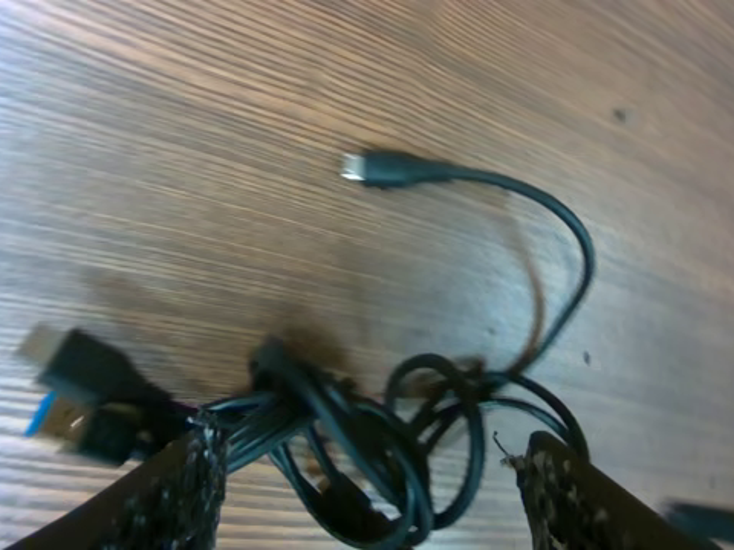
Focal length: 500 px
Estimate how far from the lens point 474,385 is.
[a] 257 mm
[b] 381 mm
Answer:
a
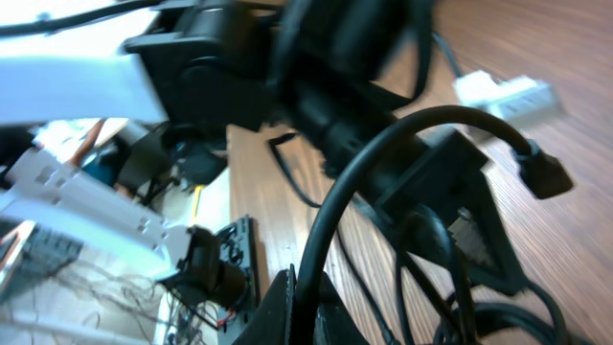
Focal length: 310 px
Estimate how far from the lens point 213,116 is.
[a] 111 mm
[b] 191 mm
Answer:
b
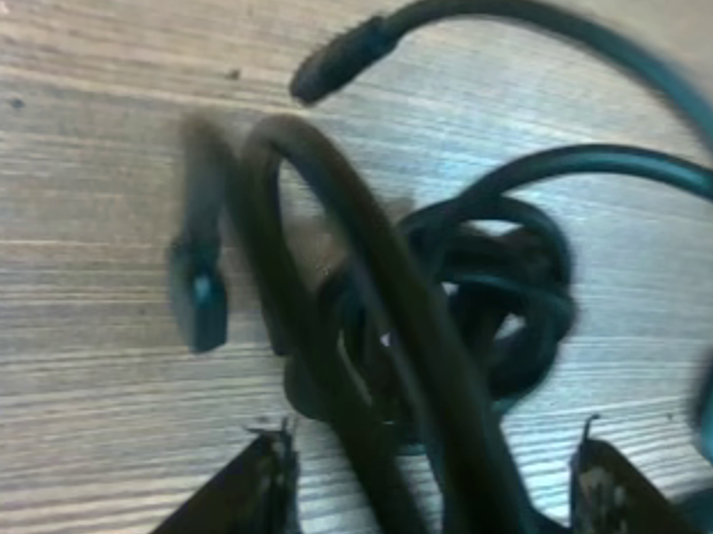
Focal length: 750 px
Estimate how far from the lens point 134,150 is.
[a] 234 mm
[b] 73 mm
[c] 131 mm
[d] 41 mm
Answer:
a
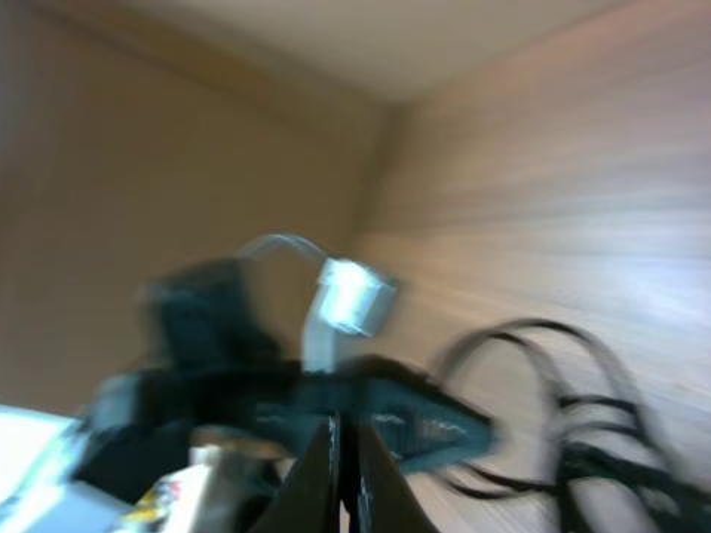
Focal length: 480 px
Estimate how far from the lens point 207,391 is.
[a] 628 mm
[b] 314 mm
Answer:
b
